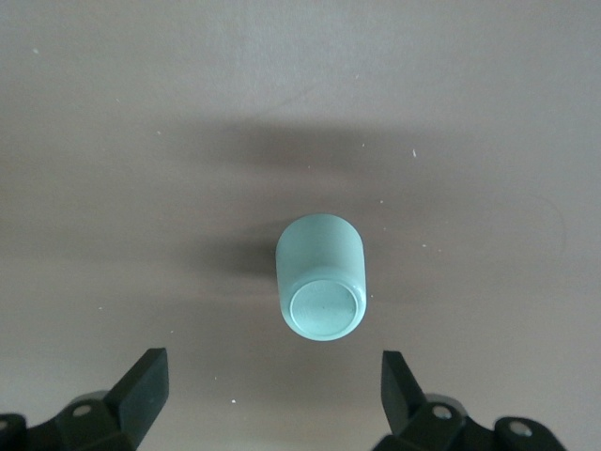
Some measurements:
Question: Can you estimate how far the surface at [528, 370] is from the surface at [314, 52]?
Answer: 35.8cm.

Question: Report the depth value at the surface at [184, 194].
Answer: 29.6cm.

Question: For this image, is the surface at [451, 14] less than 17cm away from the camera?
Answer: No.

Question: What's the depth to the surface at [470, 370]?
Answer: 35.7cm.

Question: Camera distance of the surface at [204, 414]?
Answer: 37.9cm.

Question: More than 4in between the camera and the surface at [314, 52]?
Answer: Yes.

